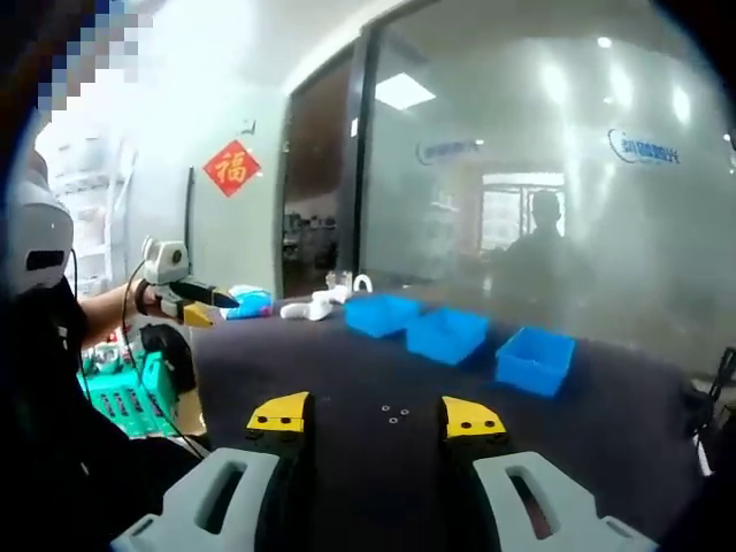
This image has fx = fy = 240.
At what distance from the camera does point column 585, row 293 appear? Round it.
I'd estimate 18in.
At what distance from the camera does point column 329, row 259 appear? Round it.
I'd estimate 59in.
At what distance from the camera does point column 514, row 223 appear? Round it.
I'd estimate 23in.
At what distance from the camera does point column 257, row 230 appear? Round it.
I'd estimate 62in.
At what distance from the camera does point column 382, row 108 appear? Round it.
I'd estimate 34in.
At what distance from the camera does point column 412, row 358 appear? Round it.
I'd estimate 17in.
